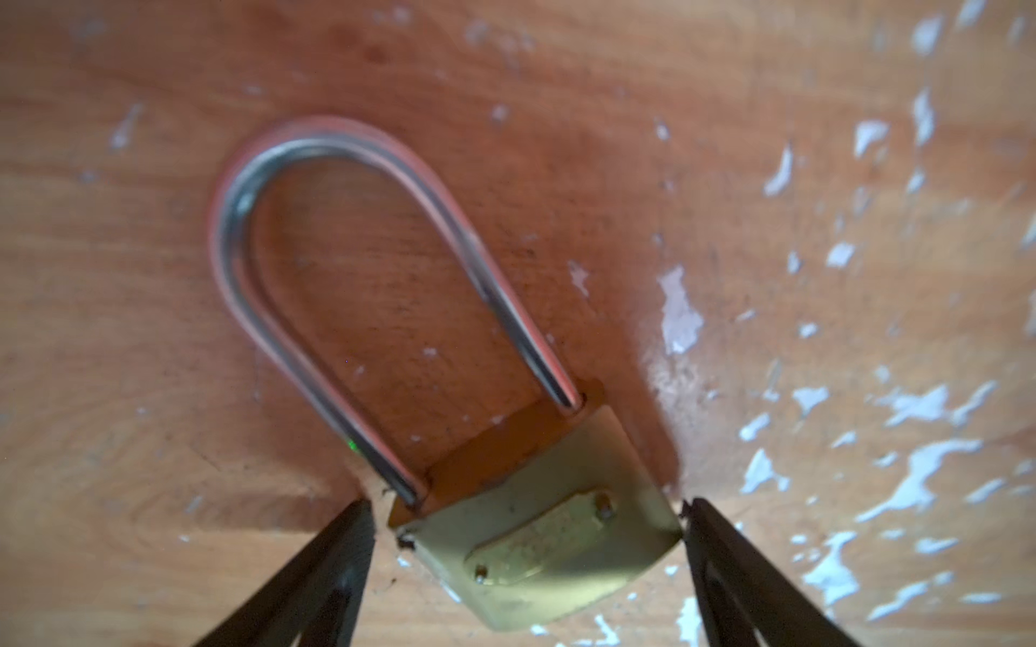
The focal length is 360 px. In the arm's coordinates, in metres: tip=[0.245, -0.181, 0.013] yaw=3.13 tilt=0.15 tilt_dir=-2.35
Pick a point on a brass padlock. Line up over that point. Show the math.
Brass padlock: pixel (541, 541)
Going straight down, the gripper lands at: (523, 521)
Offset right in the picture ≈ 0.002 m
Offset up in the picture ≈ 0.010 m (measured parallel to the ground, though from here the point appears below the landing spot)
Picture right, in the arm's axes = (cos(yaw), sin(yaw)) = (cos(3.13), sin(3.13)) = (-1.000, 0.012)
Picture up, in the arm's axes = (-sin(yaw), cos(yaw)) = (-0.012, -1.000)
Move = offset right * picture right + offset up * picture up = 0.002 * (-1.000, 0.012) + 0.010 * (-0.012, -1.000) = (-0.002, -0.010) m
New position = tip + move = (0.245, -0.181) + (-0.002, -0.010) = (0.243, -0.191) m
Distance to move = sqrt((-0.002)^2 + (-0.010)^2) = 0.010 m
Lined up before the move (within 0.02 m)? 0.010 < 0.02, so yes
